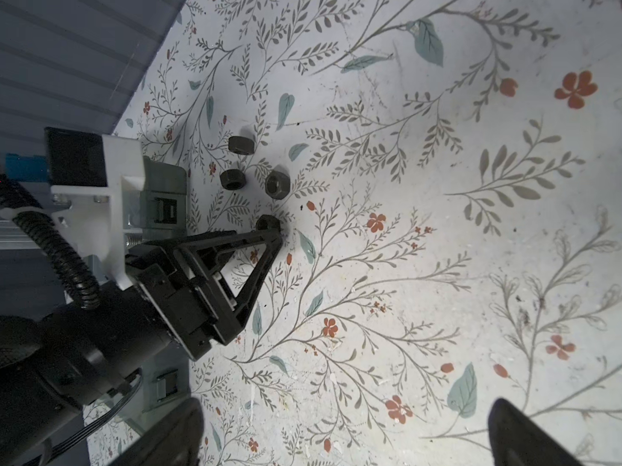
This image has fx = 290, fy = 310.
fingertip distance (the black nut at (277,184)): 0.209 meters
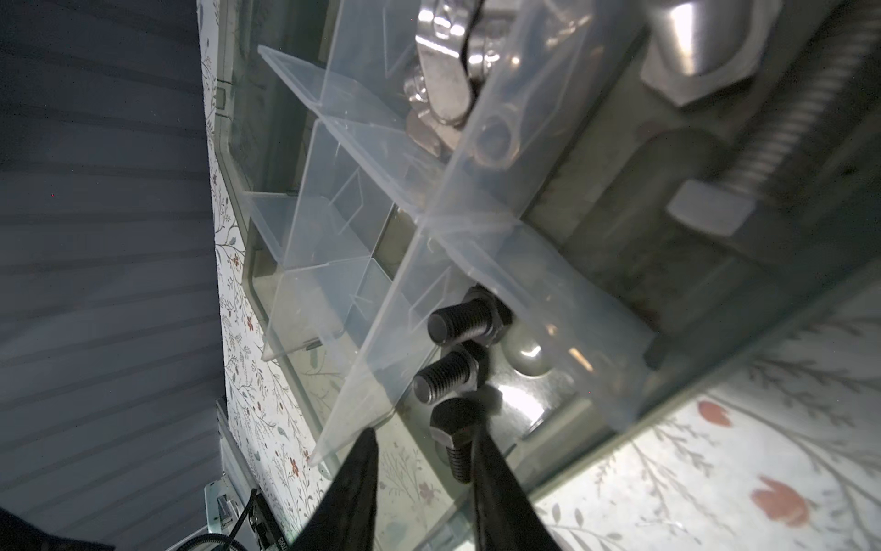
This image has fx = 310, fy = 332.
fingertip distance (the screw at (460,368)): 0.045 meters
